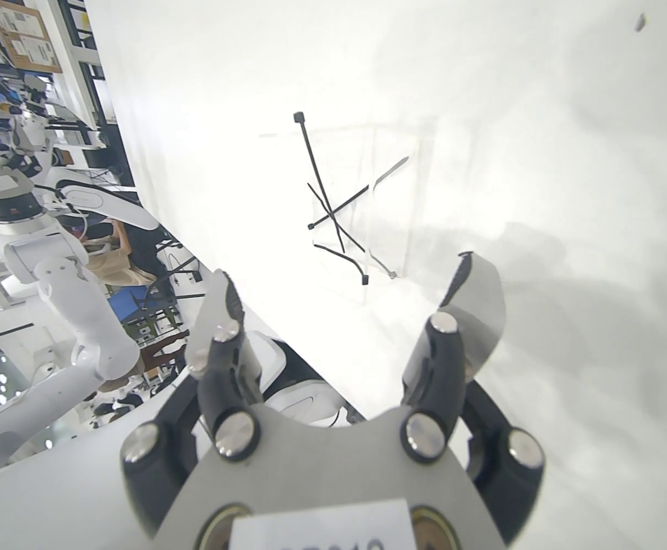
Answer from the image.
Q: Out of point (86, 154) and point (69, 281), which one is the farther away?
A: point (86, 154)
Q: distance from point (216, 250) to point (505, 54)?
A: around 38.5 centimetres
Q: Estimate the distance from the camera to point (331, 54).
A: around 14.6 centimetres
Q: As seen in the photo, which lies farther from the camera: point (179, 154) or point (505, 54)?
A: point (179, 154)
Q: Please report the distance between the lens and point (611, 34).
A: around 7.4 centimetres
Q: What is the distance between the camera and point (216, 250)?
A: around 38.4 centimetres
Q: Next, the distance between point (179, 154) and point (86, 154).
A: around 296.3 centimetres
Q: distance point (69, 281) and point (331, 54)
A: around 65.0 centimetres
